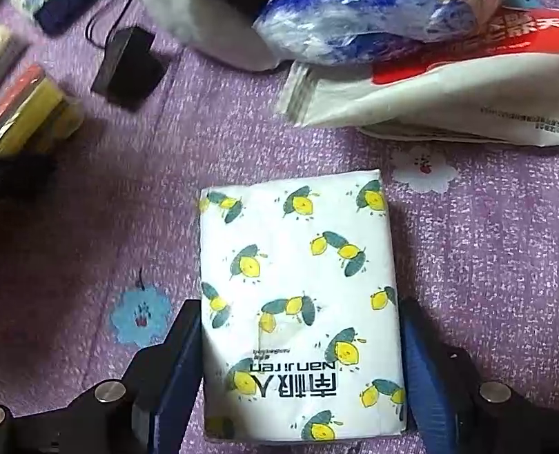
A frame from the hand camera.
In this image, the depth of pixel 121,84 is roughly 16.4 centimeters.
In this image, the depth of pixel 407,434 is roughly 11.2 centimeters.
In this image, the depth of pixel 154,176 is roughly 15.8 centimeters.
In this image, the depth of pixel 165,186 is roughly 15.5 centimeters.
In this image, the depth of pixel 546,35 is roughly 9.8 centimeters.
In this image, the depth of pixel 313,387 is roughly 10.1 centimeters.
